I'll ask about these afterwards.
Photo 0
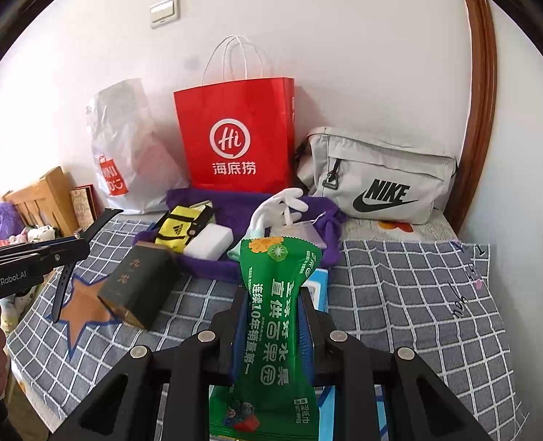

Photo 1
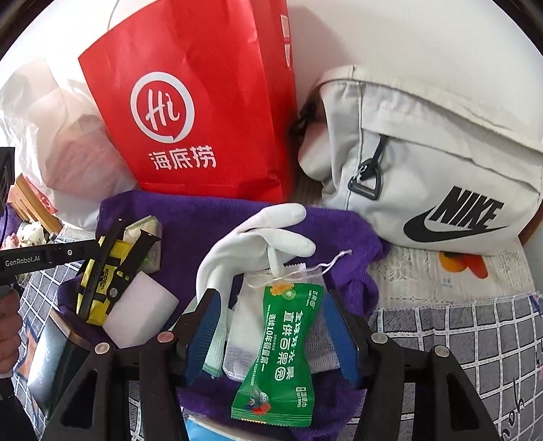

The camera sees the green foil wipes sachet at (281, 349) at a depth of 5.5in.
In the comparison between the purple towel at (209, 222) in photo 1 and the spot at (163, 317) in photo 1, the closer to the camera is the spot at (163, 317) in photo 1.
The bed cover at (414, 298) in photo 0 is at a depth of 11.0in.
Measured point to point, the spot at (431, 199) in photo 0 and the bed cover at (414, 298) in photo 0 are 9.1in apart.
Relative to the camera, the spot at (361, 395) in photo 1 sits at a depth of 4.3in.
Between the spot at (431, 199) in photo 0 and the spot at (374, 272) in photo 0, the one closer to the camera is the spot at (374, 272) in photo 0.
